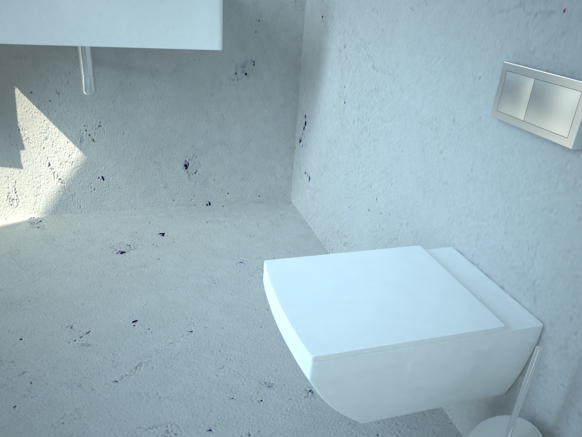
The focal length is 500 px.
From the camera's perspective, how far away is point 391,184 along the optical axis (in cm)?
137

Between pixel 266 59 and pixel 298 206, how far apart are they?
0.61 m

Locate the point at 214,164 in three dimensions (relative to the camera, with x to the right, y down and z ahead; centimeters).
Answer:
(-31, -22, 207)

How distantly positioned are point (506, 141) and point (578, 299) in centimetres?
31

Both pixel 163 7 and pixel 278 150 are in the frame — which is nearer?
pixel 163 7

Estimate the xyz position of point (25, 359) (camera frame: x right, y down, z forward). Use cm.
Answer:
(-66, 35, 126)

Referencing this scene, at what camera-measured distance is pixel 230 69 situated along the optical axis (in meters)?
1.93

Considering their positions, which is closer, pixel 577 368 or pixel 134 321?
pixel 577 368

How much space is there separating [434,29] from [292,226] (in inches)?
41.3

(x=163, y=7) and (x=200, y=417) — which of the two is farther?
(x=163, y=7)

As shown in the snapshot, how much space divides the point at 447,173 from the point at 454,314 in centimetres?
37

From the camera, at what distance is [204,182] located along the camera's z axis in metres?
2.10

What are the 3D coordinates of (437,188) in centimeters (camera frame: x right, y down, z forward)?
(34, -7, 116)

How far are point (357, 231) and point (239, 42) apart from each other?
861 millimetres

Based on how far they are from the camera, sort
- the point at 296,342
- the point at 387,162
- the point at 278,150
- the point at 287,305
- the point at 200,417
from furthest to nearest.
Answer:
the point at 278,150 > the point at 387,162 > the point at 200,417 > the point at 287,305 > the point at 296,342

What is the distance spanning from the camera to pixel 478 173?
3.35 ft

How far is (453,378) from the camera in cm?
88

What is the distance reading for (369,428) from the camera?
1.14 meters

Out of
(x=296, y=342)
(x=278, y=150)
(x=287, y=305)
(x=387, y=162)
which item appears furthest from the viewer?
(x=278, y=150)

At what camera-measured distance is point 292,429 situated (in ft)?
3.68

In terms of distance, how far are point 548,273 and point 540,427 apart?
0.93ft

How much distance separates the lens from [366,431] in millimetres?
1130

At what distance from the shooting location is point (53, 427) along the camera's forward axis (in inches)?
42.6
